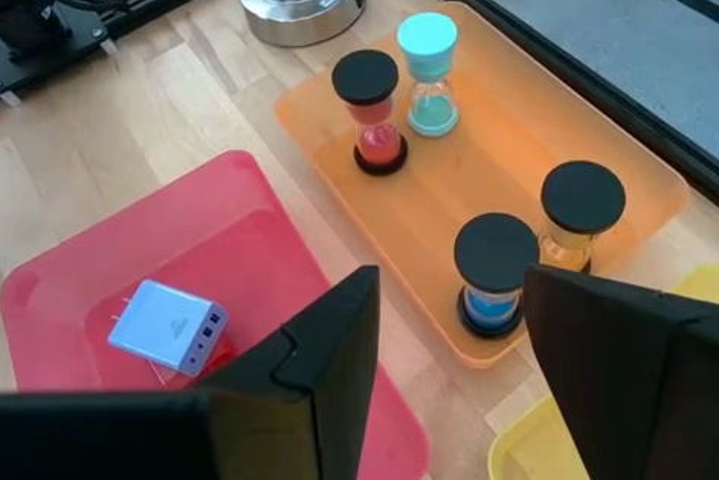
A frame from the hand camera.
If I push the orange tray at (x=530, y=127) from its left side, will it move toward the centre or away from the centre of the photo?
Away from the centre.

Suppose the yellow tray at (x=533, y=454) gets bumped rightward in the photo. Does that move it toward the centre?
No.

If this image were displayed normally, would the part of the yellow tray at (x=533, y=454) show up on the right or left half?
Right.

